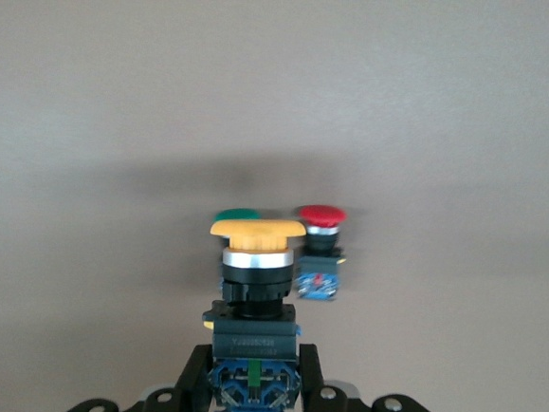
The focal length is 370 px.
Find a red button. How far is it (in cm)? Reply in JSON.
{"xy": [320, 215], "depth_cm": 30.3}
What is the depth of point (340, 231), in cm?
32.9
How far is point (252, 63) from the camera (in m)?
0.299
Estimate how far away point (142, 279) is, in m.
0.354
